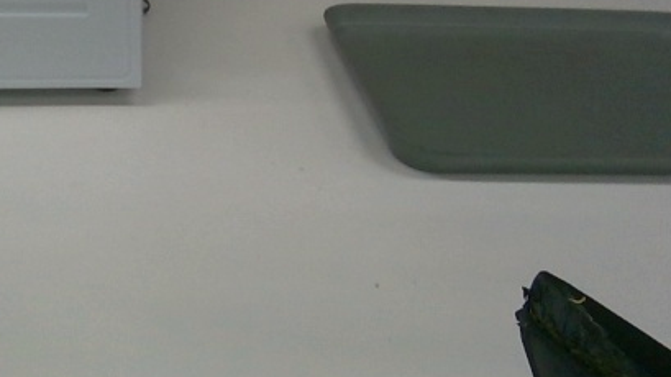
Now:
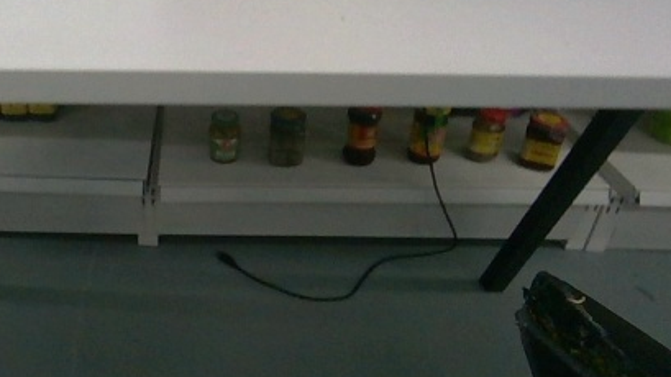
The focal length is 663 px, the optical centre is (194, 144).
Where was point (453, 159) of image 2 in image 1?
hidden
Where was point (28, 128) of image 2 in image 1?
hidden
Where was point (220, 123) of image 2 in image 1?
hidden
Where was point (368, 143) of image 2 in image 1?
hidden
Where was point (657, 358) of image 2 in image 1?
on the gripper
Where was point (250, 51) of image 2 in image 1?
[246, 361]
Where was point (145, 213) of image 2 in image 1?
hidden
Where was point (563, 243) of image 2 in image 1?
hidden
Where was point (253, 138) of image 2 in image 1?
hidden
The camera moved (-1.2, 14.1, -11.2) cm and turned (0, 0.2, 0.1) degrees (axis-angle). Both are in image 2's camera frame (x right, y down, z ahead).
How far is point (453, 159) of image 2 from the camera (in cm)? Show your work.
In image 1: hidden, so can't triangulate
Depth by eye ≈ 137.3 cm
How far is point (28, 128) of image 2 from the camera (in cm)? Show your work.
In image 1: hidden, so can't triangulate
Depth by eye ≈ 142.5 cm
